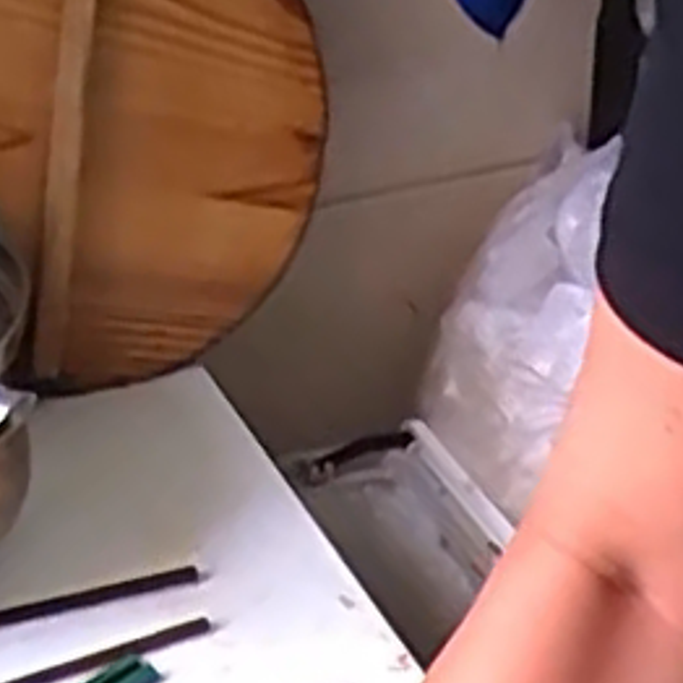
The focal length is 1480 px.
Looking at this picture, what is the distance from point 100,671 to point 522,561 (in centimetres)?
32.2

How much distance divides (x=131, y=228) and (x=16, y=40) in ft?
0.393

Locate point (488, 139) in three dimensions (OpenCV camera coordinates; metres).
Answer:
(0.102, -0.139, 1.060)

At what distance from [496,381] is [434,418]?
0.067m

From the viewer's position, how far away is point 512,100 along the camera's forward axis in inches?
41.36

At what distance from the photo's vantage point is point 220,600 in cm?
69.4

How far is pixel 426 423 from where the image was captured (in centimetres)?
96.6

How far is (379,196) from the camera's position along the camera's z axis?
42.14 inches

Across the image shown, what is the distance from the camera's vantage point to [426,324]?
1162 millimetres

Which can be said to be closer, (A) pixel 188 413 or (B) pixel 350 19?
(A) pixel 188 413

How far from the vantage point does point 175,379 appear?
0.881 m

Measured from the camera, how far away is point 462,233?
3.628 ft

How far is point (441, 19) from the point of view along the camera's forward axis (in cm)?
101.5

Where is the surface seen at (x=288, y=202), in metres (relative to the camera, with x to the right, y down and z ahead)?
(-0.032, -0.083, 0.905)

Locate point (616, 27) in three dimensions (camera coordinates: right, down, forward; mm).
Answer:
(185, -211, 1049)

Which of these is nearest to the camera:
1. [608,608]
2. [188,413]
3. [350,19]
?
[608,608]

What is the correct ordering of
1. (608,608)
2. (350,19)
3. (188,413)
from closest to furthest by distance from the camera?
(608,608), (188,413), (350,19)

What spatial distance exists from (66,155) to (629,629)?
56.5cm

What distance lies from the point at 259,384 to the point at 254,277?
23.4 cm

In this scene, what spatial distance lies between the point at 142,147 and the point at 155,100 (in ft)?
0.090

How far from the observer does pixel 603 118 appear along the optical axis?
1058mm

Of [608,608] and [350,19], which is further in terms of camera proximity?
[350,19]
